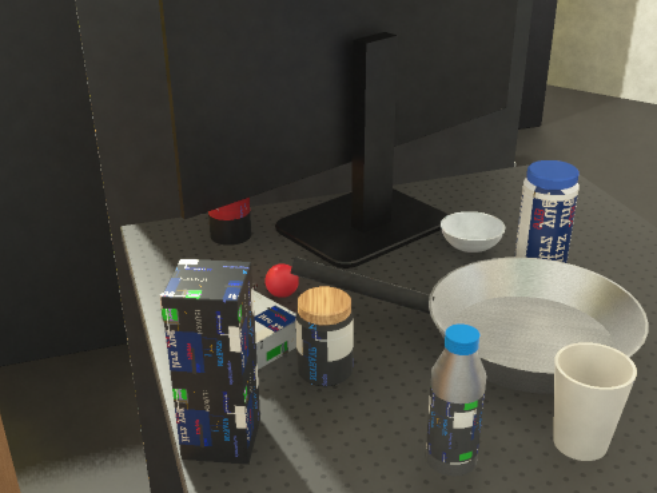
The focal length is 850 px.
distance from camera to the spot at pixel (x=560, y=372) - 78.9 cm
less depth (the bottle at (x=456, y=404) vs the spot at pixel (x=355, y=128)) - the bottle at (x=456, y=404)
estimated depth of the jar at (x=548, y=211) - 106.0 cm
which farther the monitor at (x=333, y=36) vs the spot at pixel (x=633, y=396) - the monitor at (x=333, y=36)
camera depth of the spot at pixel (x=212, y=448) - 80.9 cm
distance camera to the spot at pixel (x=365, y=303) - 106.8 cm
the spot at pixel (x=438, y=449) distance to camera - 79.5 cm
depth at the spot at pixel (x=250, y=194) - 108.5 cm
